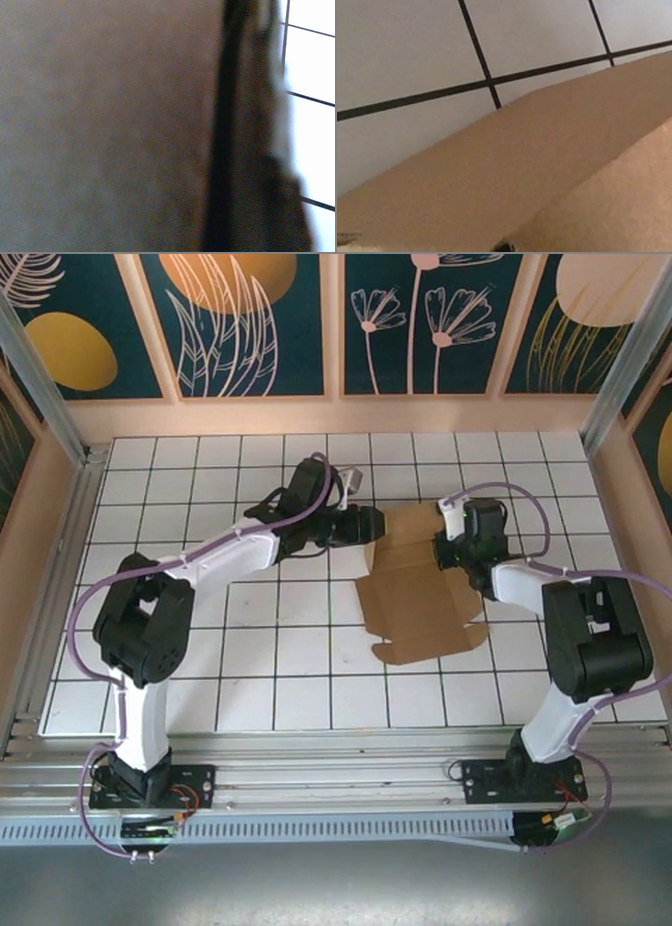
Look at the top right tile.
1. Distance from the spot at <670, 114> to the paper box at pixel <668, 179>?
16 millimetres
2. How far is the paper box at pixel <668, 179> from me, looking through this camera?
103 millimetres
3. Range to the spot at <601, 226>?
88 millimetres
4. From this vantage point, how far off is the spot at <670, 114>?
111 millimetres
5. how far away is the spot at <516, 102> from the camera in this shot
275 millimetres
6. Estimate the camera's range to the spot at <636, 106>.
135 millimetres
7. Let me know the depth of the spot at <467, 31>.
274 millimetres
